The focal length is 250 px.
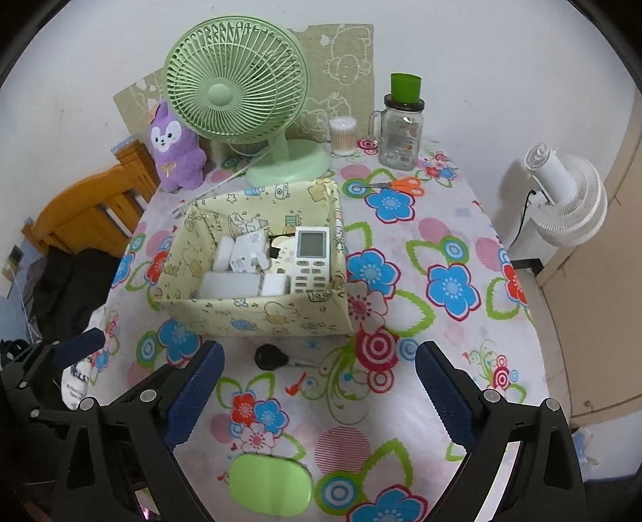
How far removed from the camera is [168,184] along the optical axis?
1.501ft

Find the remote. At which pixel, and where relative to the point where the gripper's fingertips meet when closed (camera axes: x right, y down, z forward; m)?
[311,261], offset (-0.010, -0.052, 0.161)

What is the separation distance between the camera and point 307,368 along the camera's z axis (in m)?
0.261

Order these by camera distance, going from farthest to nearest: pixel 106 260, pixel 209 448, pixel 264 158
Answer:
pixel 106 260
pixel 264 158
pixel 209 448

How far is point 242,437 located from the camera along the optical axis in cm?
22.2

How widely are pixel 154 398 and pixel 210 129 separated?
14.11 inches

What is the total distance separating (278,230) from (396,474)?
332 mm

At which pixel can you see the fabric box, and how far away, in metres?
[257,317], 0.221 metres

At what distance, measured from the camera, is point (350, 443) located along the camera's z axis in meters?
0.212

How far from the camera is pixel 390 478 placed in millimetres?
183

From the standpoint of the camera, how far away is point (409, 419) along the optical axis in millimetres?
216

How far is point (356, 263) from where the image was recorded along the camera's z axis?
328 millimetres

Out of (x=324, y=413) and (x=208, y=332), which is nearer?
(x=324, y=413)

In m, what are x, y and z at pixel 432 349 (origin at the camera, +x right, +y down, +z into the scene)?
(0.052, 0.034, 0.101)

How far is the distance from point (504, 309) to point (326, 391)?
25.5 centimetres

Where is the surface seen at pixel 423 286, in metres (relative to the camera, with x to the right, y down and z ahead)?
(0.134, 0.014, 0.298)

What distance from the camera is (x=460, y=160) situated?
1.788 ft

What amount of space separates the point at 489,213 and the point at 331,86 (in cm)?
67.7

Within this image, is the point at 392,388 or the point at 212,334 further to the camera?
the point at 212,334
